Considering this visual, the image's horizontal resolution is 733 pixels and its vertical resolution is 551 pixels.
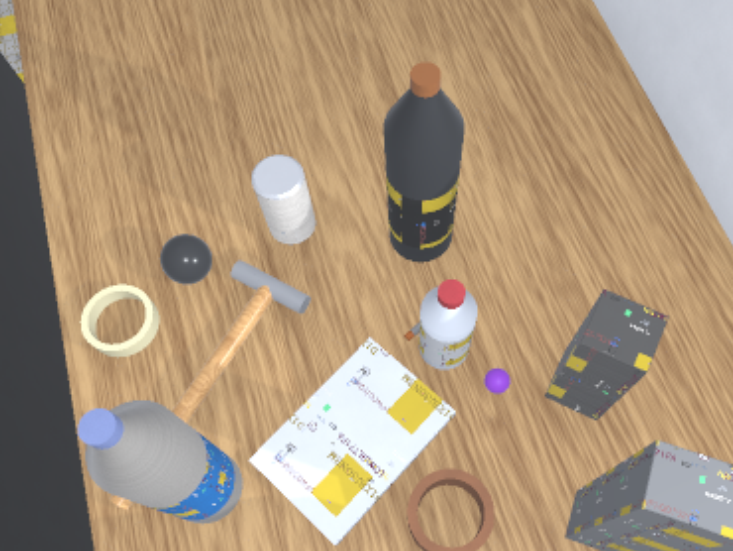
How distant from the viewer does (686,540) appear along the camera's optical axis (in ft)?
1.804

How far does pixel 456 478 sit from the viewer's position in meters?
0.753

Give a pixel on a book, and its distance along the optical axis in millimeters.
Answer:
[353,440], 814 millimeters

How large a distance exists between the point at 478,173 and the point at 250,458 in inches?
20.16

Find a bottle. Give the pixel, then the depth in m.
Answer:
[159,462], 0.582 m

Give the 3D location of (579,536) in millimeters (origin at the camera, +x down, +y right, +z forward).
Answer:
(289, 237, 716)

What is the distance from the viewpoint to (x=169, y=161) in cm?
103.2

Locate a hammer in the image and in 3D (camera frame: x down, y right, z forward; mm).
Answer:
(234,339), at (84, -168, 873)

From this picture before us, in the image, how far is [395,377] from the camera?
2.780 ft

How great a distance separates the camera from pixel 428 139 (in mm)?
712

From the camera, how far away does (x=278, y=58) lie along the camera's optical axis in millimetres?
1108

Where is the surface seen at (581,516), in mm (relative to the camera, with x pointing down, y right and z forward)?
(264, 236, 710)

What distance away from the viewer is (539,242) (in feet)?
3.070

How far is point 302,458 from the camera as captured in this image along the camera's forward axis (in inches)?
31.84
